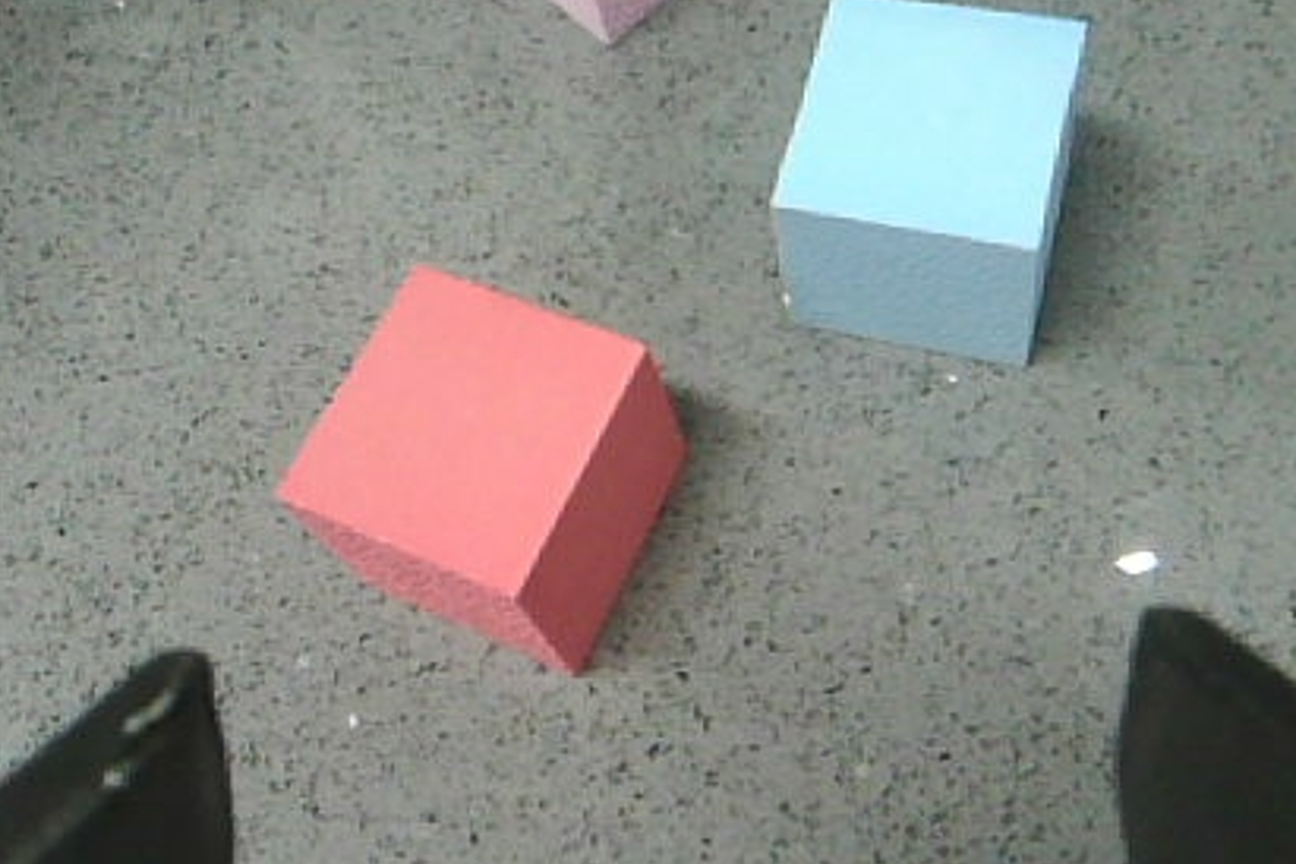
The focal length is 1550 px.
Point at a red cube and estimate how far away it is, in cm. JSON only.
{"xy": [490, 468], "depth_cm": 32.5}
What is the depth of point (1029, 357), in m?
0.376
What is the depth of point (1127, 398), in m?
0.373
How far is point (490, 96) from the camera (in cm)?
44.7
